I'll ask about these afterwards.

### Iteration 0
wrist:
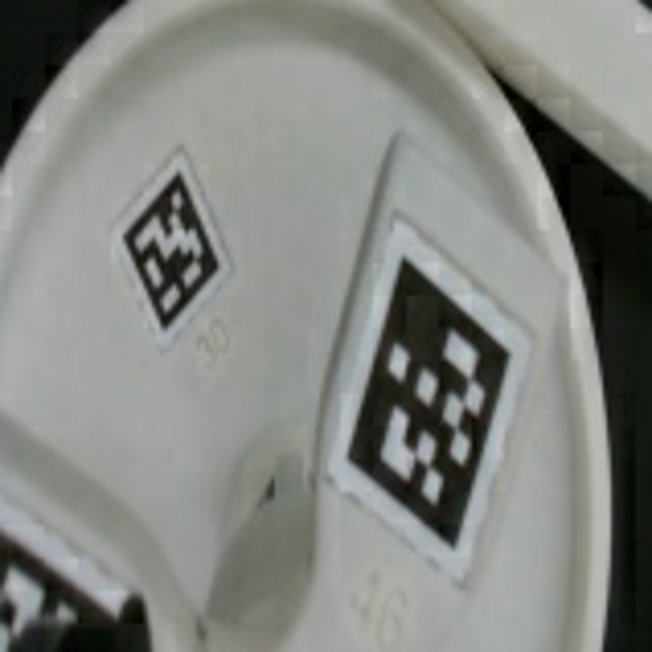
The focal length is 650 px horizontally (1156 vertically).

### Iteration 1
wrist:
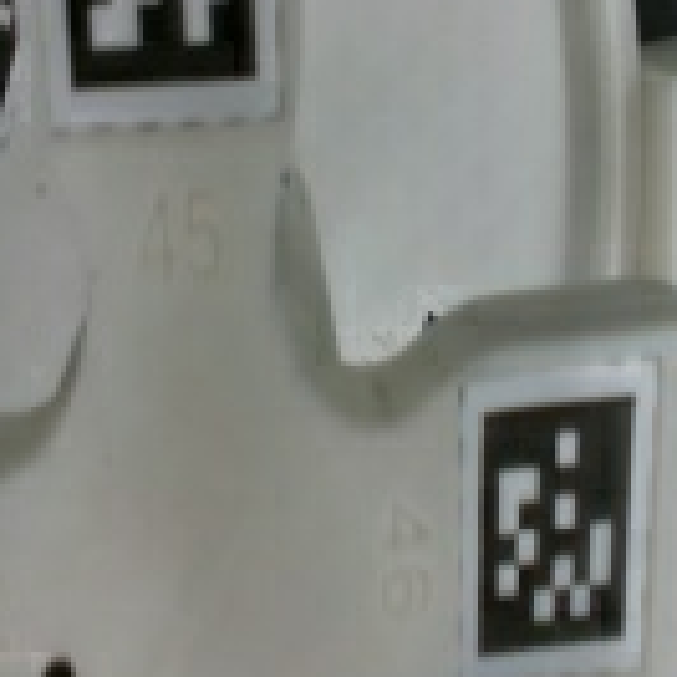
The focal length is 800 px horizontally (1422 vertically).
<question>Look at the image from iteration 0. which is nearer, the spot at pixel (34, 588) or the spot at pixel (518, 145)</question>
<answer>the spot at pixel (34, 588)</answer>
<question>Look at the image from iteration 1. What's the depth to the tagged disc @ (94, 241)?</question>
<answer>9.1 cm</answer>
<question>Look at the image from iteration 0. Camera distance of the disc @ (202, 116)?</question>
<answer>19.7 cm</answer>
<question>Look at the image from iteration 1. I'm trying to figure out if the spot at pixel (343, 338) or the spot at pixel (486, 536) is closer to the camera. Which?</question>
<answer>the spot at pixel (486, 536)</answer>
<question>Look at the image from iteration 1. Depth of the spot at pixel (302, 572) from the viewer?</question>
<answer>9.9 cm</answer>
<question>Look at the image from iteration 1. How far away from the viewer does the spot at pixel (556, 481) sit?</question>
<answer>10.0 cm</answer>
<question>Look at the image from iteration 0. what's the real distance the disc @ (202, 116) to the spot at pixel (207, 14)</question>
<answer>1.7 cm</answer>
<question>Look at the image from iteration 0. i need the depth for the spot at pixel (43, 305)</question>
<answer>19.8 cm</answer>
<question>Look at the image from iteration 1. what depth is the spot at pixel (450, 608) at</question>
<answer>10.1 cm</answer>
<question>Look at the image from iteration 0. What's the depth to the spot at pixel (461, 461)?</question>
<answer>9.9 cm</answer>
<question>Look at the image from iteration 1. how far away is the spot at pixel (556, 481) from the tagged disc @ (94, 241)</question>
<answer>5.8 cm</answer>
